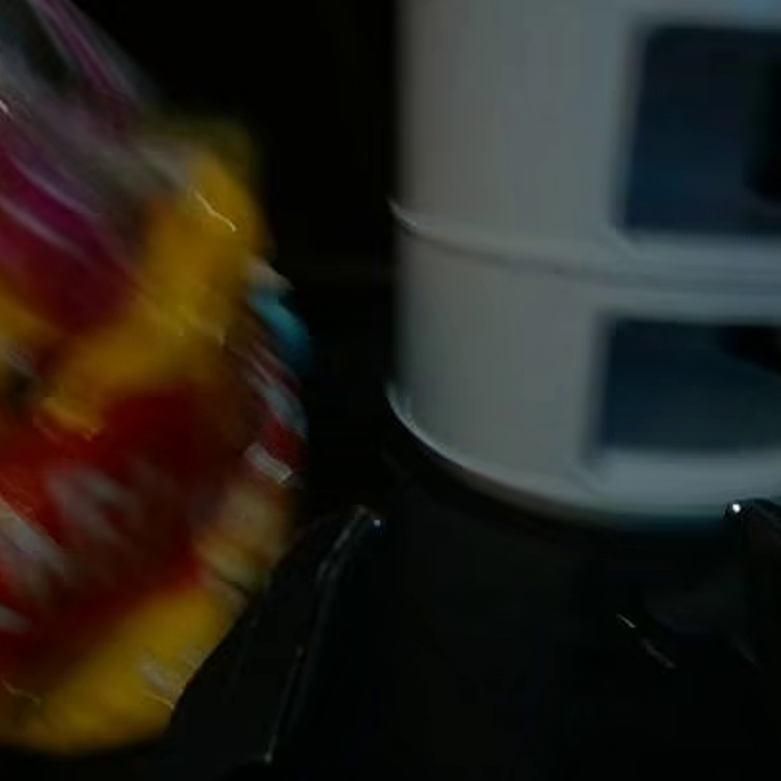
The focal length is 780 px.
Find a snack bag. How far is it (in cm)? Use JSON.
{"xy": [52, 448], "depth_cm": 19.2}
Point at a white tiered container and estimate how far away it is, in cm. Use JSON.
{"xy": [647, 275], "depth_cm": 30.4}
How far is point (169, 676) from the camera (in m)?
0.217
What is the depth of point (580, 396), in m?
0.334
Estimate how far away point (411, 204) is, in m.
0.364
